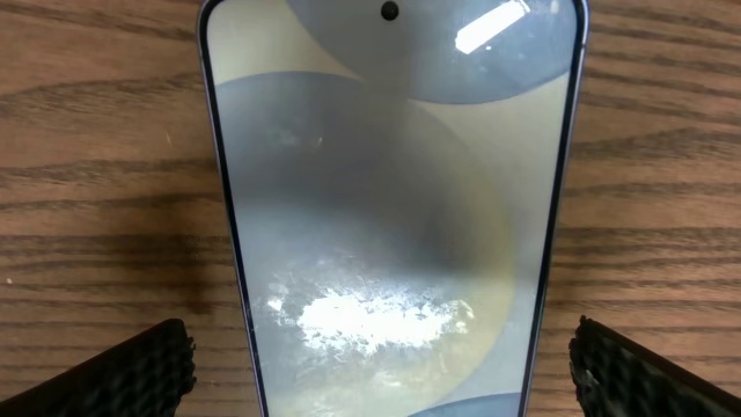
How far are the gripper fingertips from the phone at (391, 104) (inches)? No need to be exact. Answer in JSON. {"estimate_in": 2}
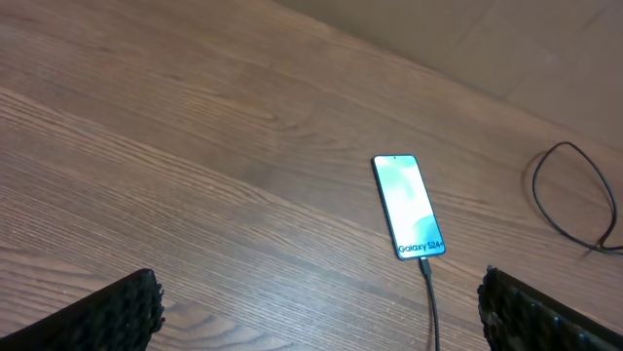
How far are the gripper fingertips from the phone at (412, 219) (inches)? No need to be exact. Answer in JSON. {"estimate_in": 15}
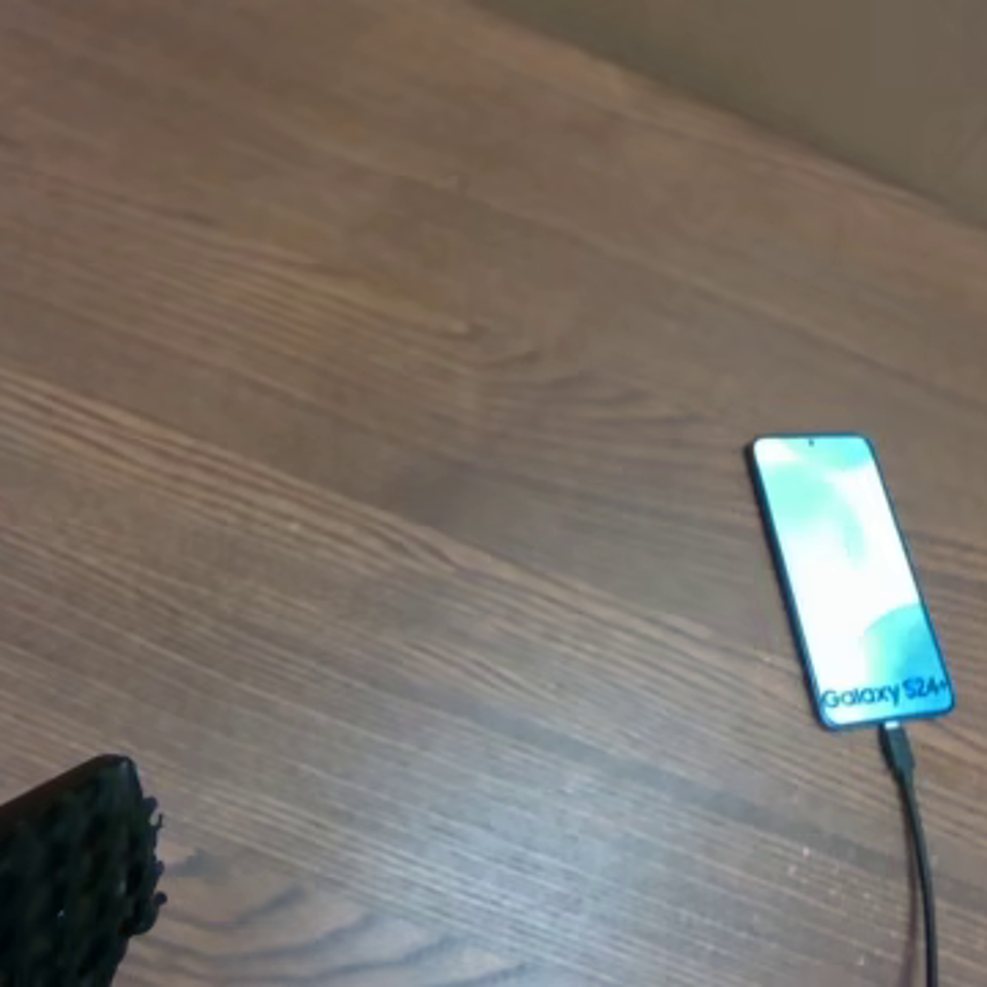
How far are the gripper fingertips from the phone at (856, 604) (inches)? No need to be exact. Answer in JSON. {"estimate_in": 15}
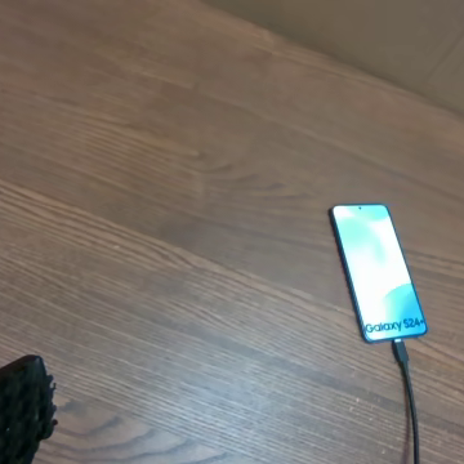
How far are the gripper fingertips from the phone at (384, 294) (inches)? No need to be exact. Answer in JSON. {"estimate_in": 15}
